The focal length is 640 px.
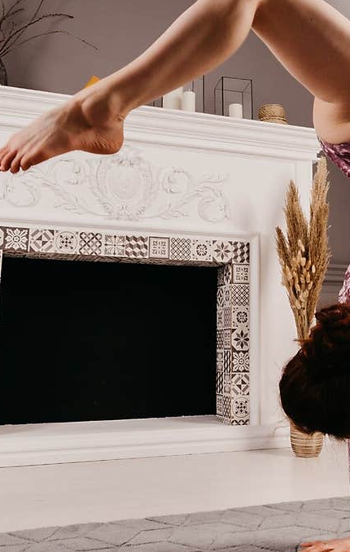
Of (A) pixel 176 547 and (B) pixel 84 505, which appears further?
(B) pixel 84 505

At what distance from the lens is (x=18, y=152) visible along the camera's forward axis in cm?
114

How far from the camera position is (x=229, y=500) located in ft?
7.47

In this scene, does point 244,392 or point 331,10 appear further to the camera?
point 244,392

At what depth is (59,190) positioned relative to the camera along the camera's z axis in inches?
128

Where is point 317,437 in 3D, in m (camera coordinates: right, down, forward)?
(0.72, 0.82, 3.21)

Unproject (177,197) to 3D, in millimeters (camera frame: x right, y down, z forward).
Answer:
(17, -424, 3437)

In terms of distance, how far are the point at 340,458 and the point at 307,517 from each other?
1.23 m

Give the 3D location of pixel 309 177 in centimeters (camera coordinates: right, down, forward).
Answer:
(80, -59, 369)

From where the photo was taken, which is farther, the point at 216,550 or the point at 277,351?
the point at 277,351

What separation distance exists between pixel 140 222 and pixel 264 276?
76cm

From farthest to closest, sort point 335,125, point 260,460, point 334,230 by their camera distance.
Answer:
point 334,230 > point 260,460 > point 335,125

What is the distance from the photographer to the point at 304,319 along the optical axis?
335 centimetres

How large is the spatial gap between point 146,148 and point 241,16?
2.41 metres

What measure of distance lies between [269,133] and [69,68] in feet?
4.05

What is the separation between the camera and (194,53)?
3.36ft

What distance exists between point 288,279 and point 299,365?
2164 mm

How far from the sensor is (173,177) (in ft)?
11.3

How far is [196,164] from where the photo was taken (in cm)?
348

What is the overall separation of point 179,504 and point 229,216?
1714 millimetres

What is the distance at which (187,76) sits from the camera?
3.47 feet

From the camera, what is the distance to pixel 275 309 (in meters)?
3.54

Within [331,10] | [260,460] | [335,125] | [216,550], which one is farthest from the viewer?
[260,460]
